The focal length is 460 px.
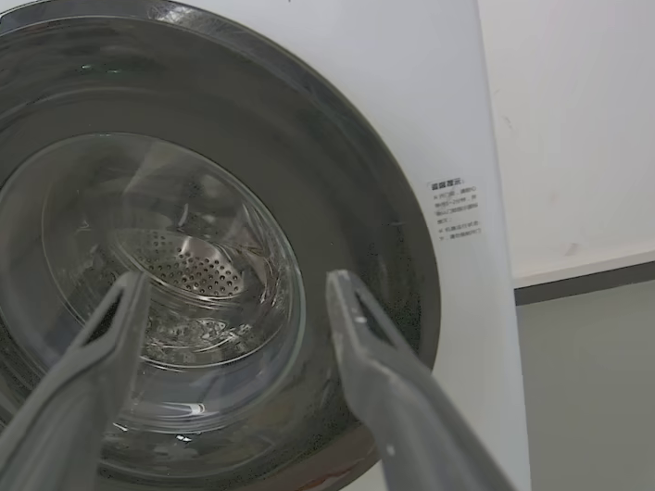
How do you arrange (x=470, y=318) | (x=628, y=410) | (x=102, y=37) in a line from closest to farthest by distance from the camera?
(x=102, y=37), (x=470, y=318), (x=628, y=410)

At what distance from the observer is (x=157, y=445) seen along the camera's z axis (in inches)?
17.90

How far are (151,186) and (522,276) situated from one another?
89.7 centimetres

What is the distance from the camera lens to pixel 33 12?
28.3 centimetres

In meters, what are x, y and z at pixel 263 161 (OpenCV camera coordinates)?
(-0.046, -0.060, 0.327)

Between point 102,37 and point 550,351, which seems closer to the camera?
point 102,37

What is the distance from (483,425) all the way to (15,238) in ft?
1.551

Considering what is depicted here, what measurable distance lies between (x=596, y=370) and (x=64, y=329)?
0.870m

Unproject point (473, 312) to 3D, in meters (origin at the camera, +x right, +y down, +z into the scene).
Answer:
(0.114, 0.054, 0.397)

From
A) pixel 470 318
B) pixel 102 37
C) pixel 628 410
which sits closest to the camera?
pixel 102 37

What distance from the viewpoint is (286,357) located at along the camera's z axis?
42.4 centimetres

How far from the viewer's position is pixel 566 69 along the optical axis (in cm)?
91.2

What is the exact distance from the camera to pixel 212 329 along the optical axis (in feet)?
1.500

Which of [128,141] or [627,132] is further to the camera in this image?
[627,132]

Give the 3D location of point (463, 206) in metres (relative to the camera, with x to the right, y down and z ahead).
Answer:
(0.096, -0.029, 0.362)

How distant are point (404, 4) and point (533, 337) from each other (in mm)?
840

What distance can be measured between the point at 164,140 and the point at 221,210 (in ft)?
0.264

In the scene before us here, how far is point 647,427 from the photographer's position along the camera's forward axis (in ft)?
2.478

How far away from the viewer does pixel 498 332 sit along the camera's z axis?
0.404 metres

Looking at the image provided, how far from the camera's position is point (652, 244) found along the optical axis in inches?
41.48

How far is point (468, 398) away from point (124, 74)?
1.283 ft

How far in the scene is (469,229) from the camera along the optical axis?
368 mm

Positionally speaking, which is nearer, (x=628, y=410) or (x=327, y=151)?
(x=327, y=151)
